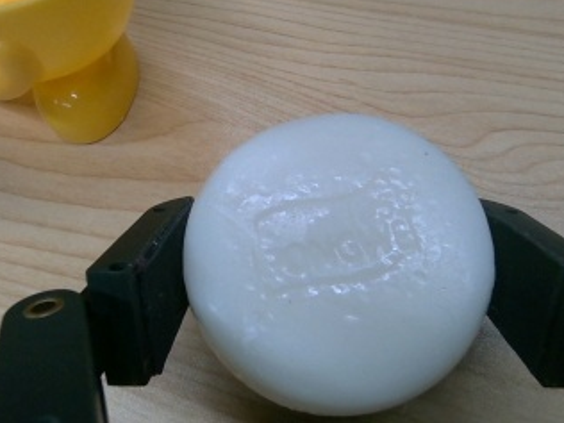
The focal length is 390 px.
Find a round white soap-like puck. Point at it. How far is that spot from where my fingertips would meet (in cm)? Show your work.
Where the fingertips would meet: at (327, 238), depth ≈ 11.2 cm
Round white soap-like puck: at (341, 270), depth ≈ 7.0 cm
Ahead = object depth - fingertip depth = 7.0 - 11.2 = -4.2 cm
Right of the fingertips ≈ -0.1 cm
Down from the fingertips ≈ 0.3 cm
Straight-line distance = √(ahead² + right² + down²) = √((-4.2)² + (-0.1)² + 0.3²) = 4.2 cm
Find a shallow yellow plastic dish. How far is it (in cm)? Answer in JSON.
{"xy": [9, 43], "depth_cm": 9.0}
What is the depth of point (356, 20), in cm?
14.9
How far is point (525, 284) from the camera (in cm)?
7.6
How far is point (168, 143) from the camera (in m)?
0.132
